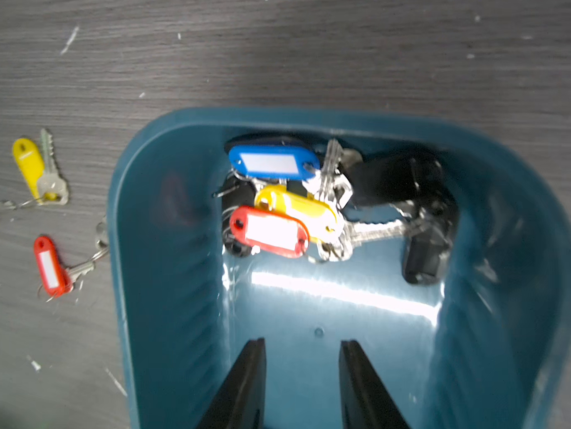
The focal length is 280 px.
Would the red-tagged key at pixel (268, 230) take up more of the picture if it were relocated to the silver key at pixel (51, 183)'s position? No
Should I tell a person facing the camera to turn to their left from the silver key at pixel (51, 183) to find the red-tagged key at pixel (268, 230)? Yes
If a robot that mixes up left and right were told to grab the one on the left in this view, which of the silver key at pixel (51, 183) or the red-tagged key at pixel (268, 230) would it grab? The red-tagged key
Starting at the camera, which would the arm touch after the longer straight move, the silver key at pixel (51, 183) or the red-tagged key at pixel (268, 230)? The silver key
